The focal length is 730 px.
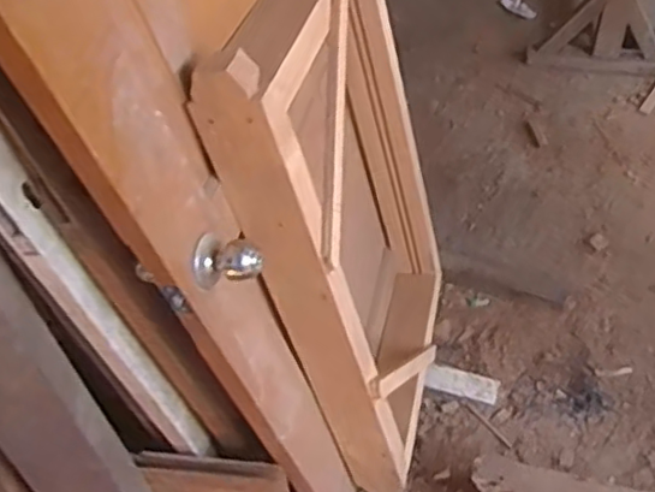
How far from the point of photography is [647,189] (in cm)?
202.9

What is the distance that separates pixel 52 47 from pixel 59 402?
0.553 meters

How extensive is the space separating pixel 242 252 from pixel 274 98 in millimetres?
195

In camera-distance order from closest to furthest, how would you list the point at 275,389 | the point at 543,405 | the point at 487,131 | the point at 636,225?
the point at 275,389 → the point at 543,405 → the point at 636,225 → the point at 487,131

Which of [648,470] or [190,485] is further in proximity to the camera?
[648,470]

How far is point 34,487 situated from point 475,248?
45.55 inches

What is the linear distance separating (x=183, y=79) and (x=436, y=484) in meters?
1.017

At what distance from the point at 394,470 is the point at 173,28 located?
0.937 metres

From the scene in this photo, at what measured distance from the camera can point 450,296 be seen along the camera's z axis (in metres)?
1.826

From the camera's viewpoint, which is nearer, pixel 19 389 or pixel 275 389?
pixel 19 389

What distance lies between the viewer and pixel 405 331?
1.669 m

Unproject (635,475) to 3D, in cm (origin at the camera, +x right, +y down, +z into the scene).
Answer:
(64.7, 48.1, 150.7)

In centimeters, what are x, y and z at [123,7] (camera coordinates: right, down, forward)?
(-21.2, -25.0, 77.0)

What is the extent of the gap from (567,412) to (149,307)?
1.013m

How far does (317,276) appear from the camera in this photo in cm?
106.2

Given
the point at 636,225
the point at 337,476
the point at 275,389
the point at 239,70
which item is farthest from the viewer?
the point at 636,225

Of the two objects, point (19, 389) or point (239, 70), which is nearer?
point (239, 70)

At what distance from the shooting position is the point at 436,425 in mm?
1617

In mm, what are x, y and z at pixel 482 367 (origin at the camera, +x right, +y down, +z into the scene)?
(370, 286, 1719)

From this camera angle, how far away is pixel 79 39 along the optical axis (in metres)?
0.714

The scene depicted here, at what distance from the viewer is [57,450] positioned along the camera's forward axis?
1.105 m

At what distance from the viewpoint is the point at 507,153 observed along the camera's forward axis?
2135 mm

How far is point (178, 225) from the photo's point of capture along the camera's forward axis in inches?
34.51
